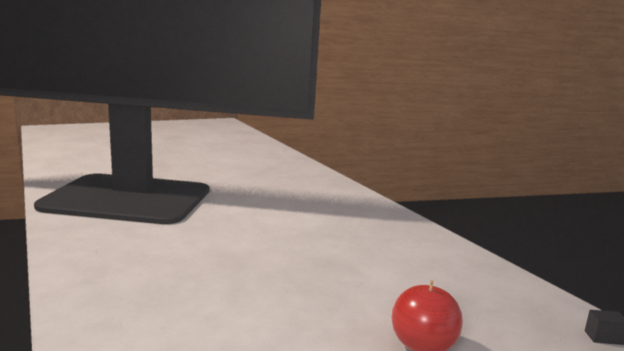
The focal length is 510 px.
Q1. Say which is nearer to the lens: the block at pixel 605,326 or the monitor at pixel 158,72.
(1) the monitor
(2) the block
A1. 2

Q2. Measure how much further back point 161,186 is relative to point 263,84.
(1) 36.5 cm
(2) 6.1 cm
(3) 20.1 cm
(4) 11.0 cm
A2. 4

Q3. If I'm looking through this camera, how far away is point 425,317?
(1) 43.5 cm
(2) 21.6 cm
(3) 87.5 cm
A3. 1

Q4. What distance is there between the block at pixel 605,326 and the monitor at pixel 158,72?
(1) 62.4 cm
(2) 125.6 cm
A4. 1

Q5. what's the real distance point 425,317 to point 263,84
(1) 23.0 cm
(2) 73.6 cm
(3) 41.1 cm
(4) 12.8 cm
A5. 3

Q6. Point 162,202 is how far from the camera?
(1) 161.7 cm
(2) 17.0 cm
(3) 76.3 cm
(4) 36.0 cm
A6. 3

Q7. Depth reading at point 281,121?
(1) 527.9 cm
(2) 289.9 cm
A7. 2

